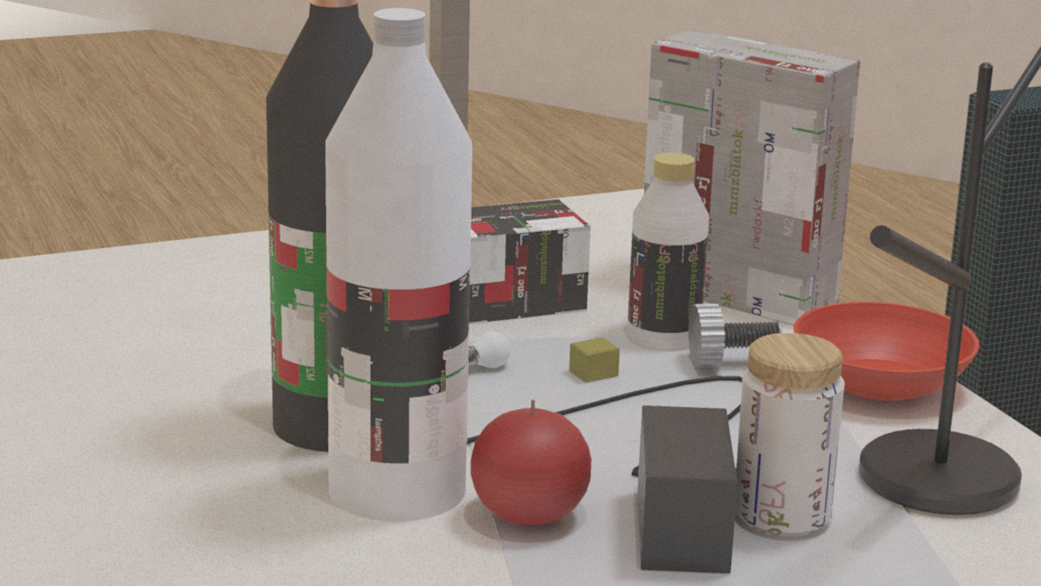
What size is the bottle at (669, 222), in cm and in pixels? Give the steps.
Real span ≈ 15.0 cm
Edge pixels: (662, 351), (674, 152)
Span in the image = sqrt((674 - 662)^2 + (351 - 152)^2) = 199 px
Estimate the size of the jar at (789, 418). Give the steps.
Real span ≈ 12.5 cm
Edge pixels: (779, 536), (797, 333)
Span in the image = sqrt((797 - 779)^2 + (536 - 333)^2) = 204 px
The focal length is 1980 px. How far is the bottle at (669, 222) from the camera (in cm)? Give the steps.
Distance = focal length * real span / span in the image = 1980 * 15.0 / 199 = 149.2 cm
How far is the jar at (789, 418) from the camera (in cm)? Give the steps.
Distance = focal length * real span / span in the image = 1980 * 12.5 / 204 = 121.3 cm
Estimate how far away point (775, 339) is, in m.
1.220
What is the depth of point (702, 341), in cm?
143.8
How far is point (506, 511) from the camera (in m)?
1.204
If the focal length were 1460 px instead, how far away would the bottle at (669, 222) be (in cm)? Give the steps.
Distance = focal length * real span / span in the image = 1460 * 15.0 / 199 = 110.1 cm
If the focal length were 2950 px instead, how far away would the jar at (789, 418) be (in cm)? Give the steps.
Distance = focal length * real span / span in the image = 2950 * 12.5 / 204 = 180.8 cm
